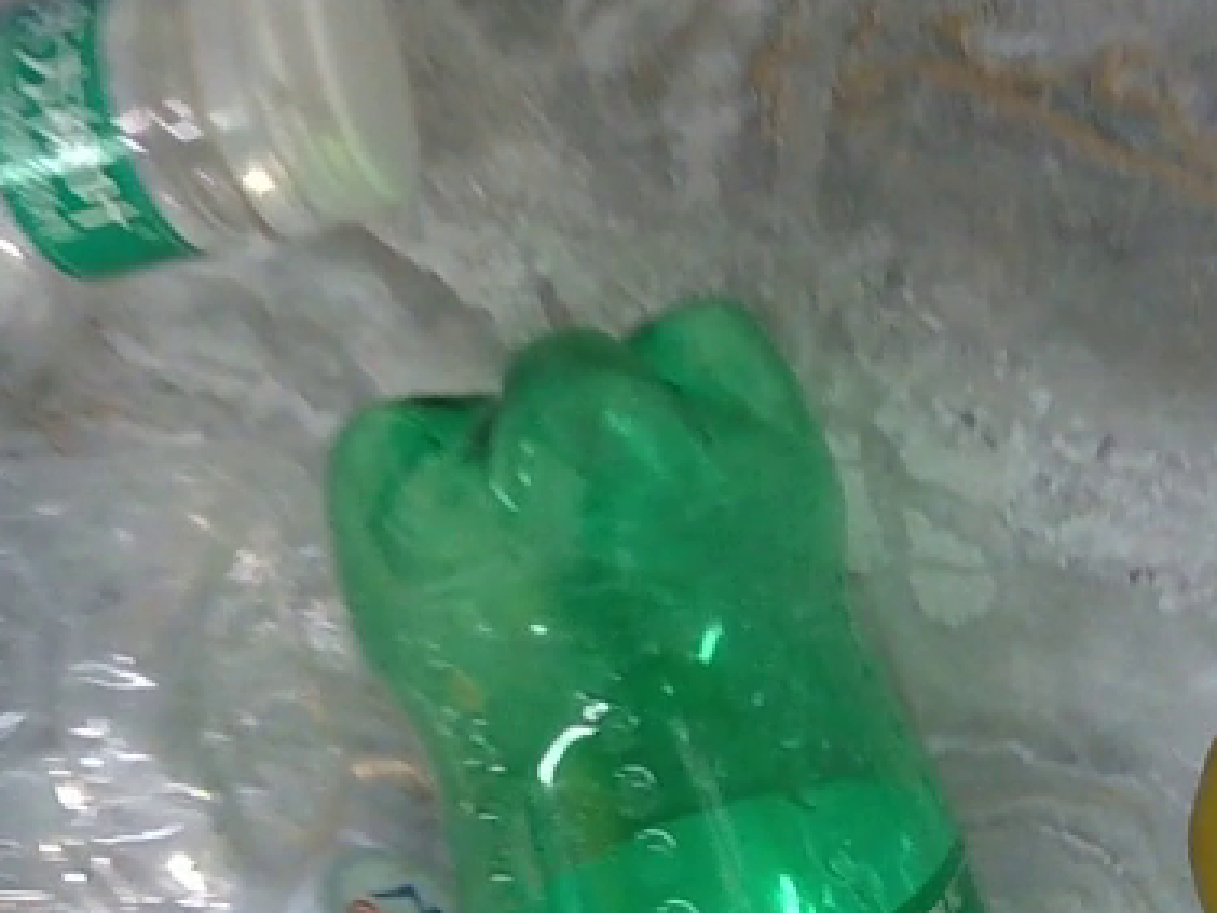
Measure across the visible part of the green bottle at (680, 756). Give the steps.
Actual size ≈ 5.4 cm
Opposite edges: (450, 837), (893, 683)
Size in pixels = √((893 − 450)² + (837 − 683)²) = 469 px
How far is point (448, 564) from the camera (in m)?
0.140
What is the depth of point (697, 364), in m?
0.149
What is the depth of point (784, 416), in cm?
15.0
